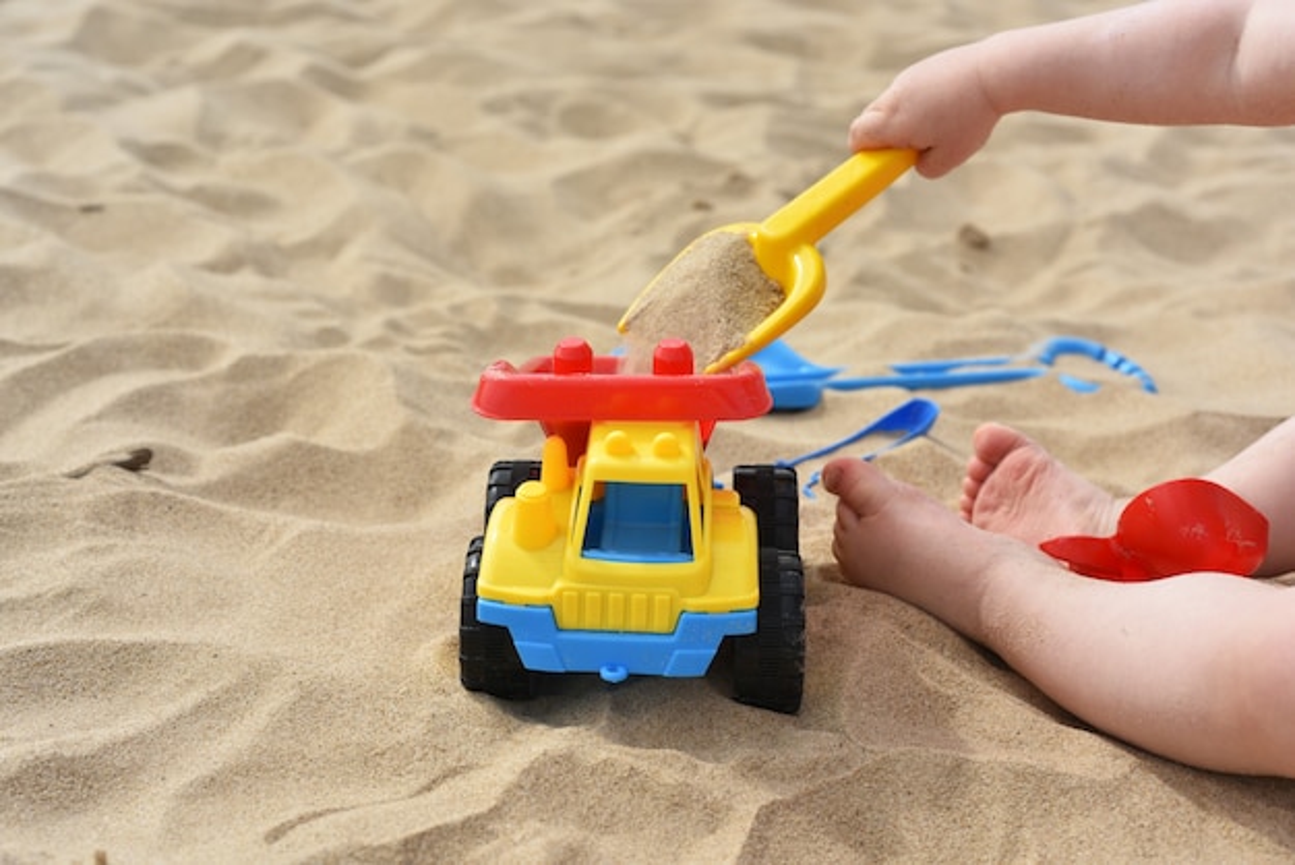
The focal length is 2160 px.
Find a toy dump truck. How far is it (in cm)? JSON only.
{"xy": [634, 534], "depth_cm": 91.5}
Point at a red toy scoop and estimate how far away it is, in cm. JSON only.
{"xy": [1171, 537], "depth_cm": 98.7}
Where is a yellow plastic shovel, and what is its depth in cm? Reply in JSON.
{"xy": [801, 241], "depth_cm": 102.8}
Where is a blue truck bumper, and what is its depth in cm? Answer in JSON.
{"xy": [615, 644], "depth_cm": 88.6}
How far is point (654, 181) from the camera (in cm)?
160.7
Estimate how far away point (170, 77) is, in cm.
174.0
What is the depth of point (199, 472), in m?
1.112
